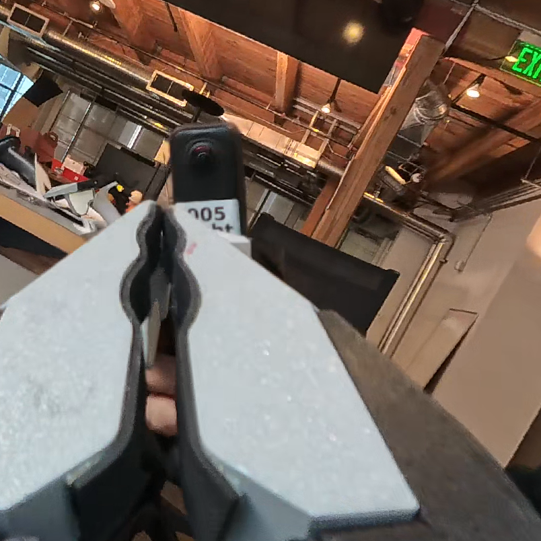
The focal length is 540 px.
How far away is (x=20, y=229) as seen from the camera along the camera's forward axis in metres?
0.747

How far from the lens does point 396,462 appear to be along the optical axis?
0.075m

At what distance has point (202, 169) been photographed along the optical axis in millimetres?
328

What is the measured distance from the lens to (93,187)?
0.972m
